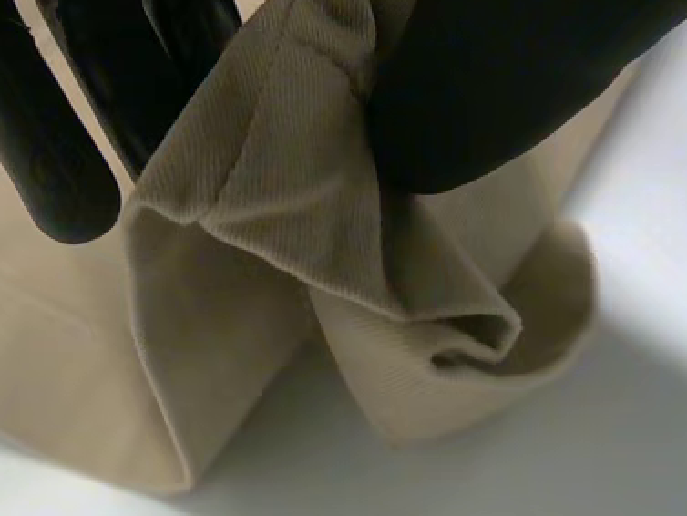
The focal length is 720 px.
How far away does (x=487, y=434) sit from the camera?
0.265 metres

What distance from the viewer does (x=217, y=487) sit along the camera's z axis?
27.0 centimetres

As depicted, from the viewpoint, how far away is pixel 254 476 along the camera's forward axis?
27.0 centimetres

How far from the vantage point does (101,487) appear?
277 millimetres

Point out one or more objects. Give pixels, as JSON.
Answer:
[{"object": "leg hem", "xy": [445, 329]}]

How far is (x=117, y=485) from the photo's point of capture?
0.272 metres

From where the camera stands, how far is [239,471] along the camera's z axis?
0.272 m
